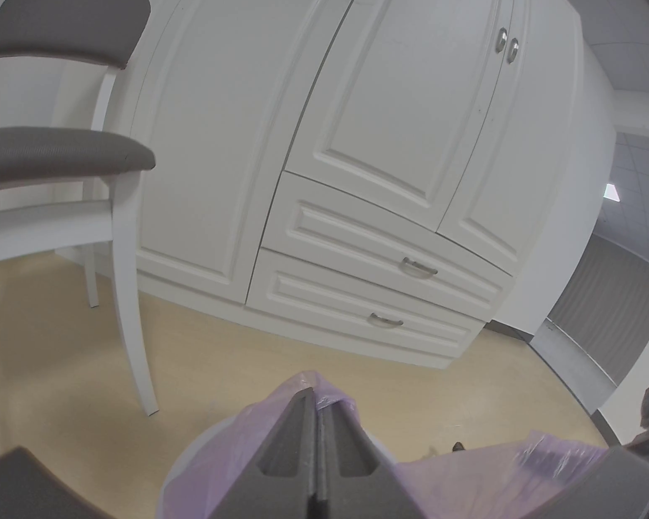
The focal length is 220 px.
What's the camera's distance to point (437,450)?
approximately 395 mm
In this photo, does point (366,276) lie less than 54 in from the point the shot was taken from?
yep
